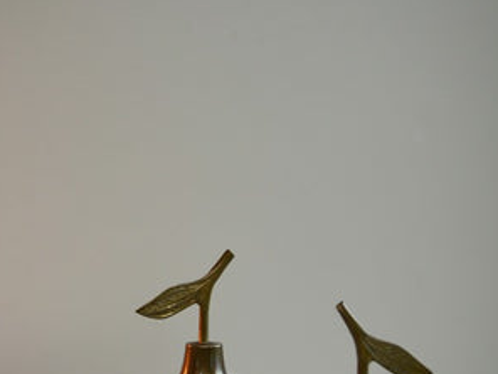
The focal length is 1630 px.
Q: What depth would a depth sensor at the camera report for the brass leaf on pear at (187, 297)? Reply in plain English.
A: Maybe 993 mm.
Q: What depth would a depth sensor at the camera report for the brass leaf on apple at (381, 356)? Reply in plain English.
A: Close to 952 mm.
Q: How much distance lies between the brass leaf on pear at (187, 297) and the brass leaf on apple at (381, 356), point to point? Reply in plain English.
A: Around 124 mm, point to point.
